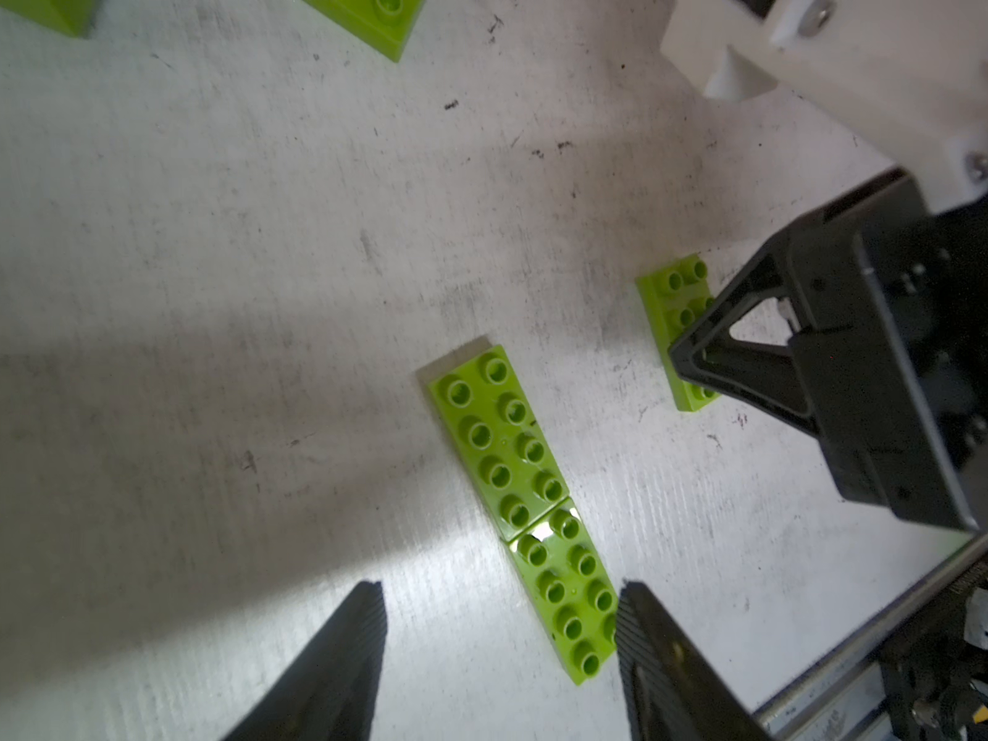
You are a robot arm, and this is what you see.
How far left/right must the TCP travel to sit in line with the lime strip at (521, 499)? Measure in inches.
=> Right: 0.3 in
Is the lime strip at (521, 499) beyond where the jaws end up after a 4.2 in advance along their pointing direction? True or false?
=> False
